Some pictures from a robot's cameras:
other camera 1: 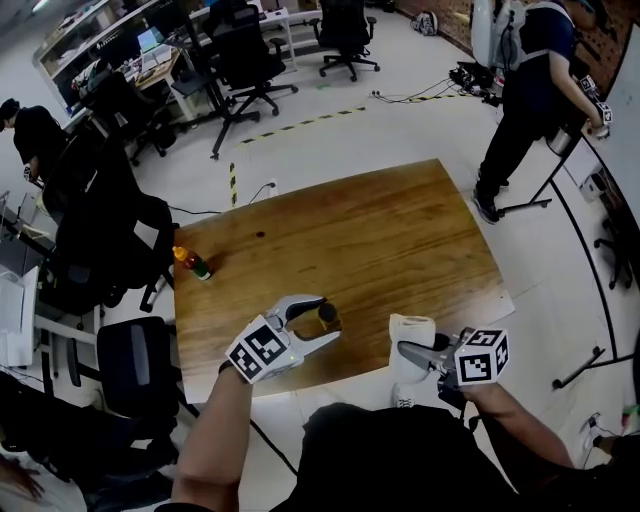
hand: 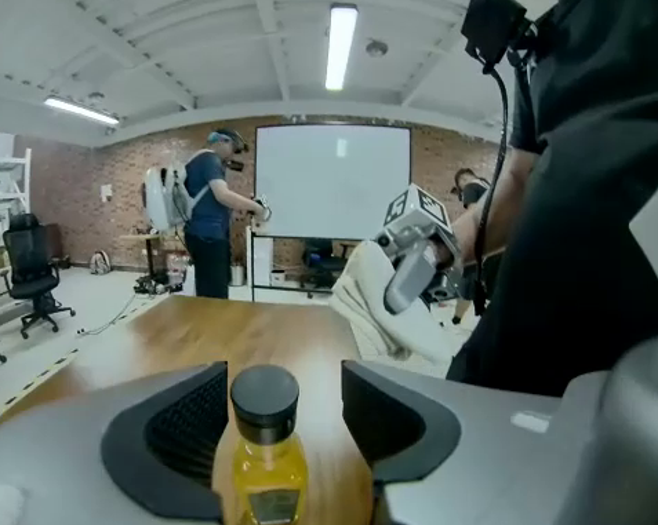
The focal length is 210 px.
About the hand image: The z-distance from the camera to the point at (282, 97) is 261cm.
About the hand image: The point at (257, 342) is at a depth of 43cm.
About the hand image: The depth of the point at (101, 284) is 202cm.
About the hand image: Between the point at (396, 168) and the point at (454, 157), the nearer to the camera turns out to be the point at (396, 168).
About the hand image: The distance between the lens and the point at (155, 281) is 221cm.
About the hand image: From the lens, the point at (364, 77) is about 233cm away.
